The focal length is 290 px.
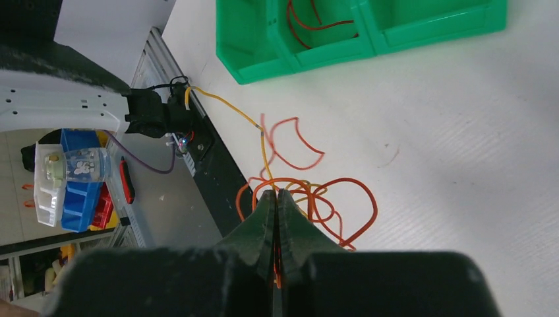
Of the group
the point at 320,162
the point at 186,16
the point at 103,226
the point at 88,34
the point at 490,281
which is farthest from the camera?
the point at 103,226

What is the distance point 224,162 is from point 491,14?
457mm

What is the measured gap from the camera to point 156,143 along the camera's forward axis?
758mm

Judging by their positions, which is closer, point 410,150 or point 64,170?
point 410,150

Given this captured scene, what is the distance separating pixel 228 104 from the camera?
557 millimetres

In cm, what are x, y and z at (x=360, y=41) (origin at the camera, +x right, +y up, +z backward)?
(9.3, 13.8, -32.7)

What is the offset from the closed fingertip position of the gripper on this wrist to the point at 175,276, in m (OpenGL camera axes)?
(-0.010, 0.005, 0.118)

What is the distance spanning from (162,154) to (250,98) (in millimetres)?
351

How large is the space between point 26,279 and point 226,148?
2759 millimetres

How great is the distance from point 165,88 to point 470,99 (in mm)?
642

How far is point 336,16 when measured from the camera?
1.294 feet

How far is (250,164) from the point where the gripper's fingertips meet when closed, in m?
0.374

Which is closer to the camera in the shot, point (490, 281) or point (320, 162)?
point (490, 281)

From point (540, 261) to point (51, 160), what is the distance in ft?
3.691

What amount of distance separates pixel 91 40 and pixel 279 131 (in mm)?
593

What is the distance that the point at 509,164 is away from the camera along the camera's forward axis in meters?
0.280

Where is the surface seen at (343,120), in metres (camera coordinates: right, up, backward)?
(0.088, 0.057, -0.398)

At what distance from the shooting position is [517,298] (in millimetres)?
279

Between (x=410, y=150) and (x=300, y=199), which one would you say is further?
(x=300, y=199)

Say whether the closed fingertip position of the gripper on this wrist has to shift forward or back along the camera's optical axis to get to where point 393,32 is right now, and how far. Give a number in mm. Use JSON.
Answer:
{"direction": "forward", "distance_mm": 155}

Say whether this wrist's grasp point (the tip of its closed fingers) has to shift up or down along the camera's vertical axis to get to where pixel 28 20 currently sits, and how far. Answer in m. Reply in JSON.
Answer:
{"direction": "up", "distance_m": 0.113}

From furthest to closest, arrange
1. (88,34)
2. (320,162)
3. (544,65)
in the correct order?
(88,34), (320,162), (544,65)

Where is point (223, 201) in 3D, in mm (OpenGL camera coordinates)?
(-113, -82, -574)

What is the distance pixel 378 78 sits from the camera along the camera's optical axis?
36.4 cm

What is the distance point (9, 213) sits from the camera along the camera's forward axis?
223.5cm

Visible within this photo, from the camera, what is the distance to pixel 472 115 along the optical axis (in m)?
0.299

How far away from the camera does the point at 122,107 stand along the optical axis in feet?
1.728
